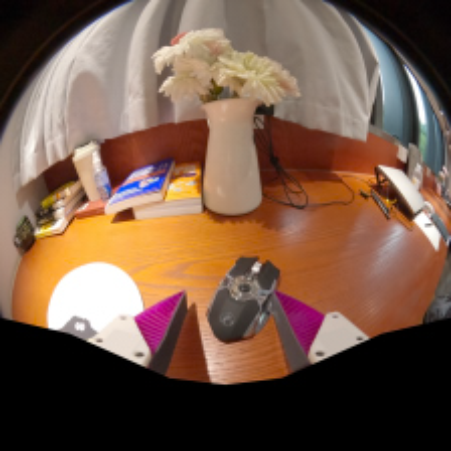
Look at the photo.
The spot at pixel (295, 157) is 5 centimetres above the work surface.
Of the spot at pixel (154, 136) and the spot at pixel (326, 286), the spot at pixel (326, 286) is lower.
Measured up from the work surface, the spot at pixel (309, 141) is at 11 centimetres.
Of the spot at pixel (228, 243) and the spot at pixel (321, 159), the spot at pixel (228, 243) is lower.
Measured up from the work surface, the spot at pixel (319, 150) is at 8 centimetres.
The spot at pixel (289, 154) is 6 centimetres above the work surface.
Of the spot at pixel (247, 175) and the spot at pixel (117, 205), the spot at pixel (117, 205) is lower.
